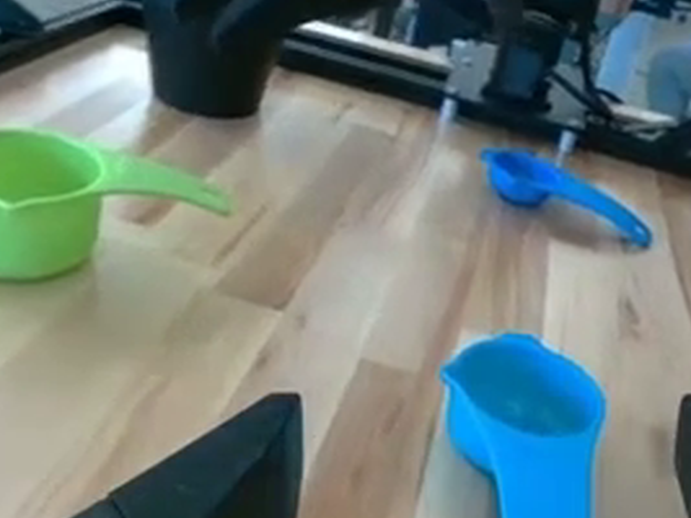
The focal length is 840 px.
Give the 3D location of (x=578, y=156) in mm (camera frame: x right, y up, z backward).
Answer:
(202, 88, -714)

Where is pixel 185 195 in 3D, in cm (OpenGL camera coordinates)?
(-7.9, 3.1, -42.9)

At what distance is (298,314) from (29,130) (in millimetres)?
162

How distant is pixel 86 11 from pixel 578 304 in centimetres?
49.7

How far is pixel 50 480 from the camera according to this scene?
0.306m

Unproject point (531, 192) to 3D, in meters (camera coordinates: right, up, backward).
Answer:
(0.133, 0.047, -0.587)

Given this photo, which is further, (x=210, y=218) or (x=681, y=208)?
(x=681, y=208)

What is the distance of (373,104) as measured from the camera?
2.389ft

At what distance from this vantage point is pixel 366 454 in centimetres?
34.4

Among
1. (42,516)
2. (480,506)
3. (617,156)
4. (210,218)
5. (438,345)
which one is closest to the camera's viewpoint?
(42,516)

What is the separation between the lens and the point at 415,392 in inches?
15.15

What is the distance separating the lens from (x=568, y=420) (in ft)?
1.149

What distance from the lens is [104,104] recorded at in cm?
61.6

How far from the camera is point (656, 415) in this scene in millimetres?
402

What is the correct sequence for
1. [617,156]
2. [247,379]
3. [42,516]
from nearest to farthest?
1. [42,516]
2. [247,379]
3. [617,156]

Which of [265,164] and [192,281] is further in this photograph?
[265,164]

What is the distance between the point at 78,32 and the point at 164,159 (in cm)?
22.9

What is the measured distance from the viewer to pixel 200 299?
422mm

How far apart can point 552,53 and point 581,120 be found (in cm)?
6.4

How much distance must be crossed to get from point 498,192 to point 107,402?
13.71 inches

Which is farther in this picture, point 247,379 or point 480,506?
point 247,379

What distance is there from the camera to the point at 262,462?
0.086 m

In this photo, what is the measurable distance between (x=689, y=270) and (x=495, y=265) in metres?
0.151
